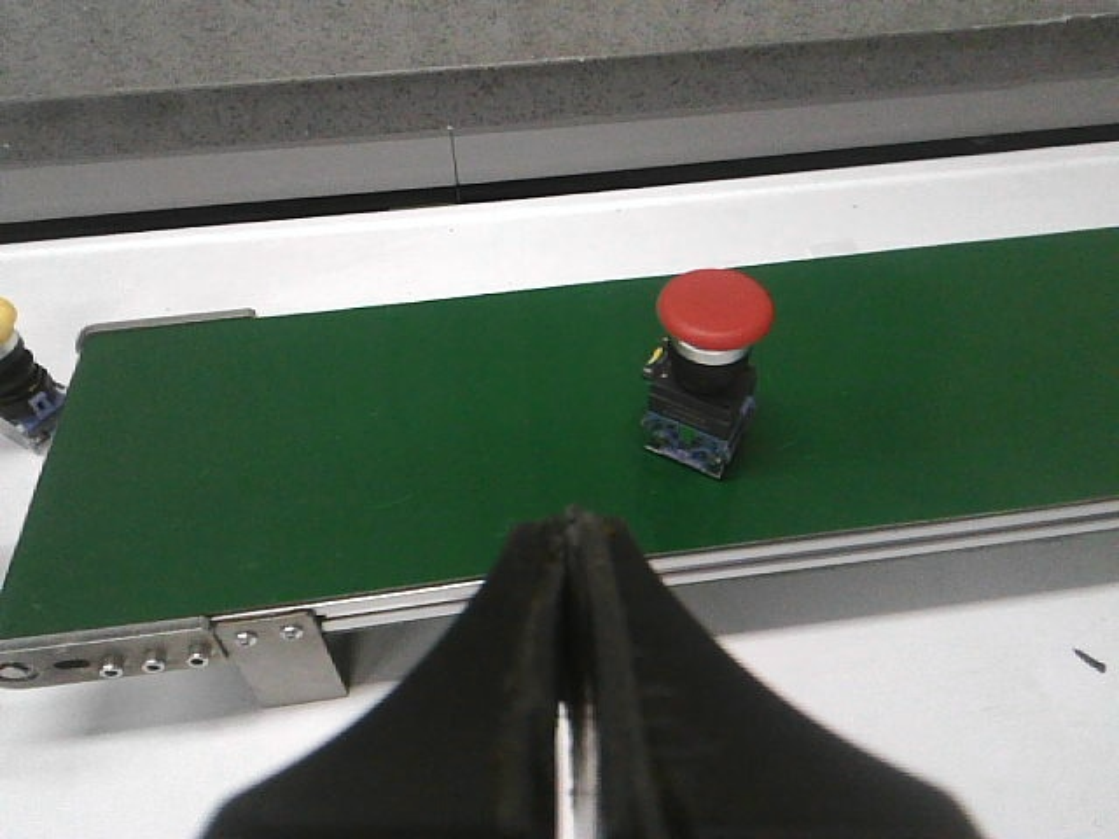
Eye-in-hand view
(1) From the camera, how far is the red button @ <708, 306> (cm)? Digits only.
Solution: 29.0
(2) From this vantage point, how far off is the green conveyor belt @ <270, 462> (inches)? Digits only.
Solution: 13.3
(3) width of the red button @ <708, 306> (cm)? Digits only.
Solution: 3.8
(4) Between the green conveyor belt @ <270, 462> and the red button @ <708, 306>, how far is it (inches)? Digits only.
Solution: 7.1
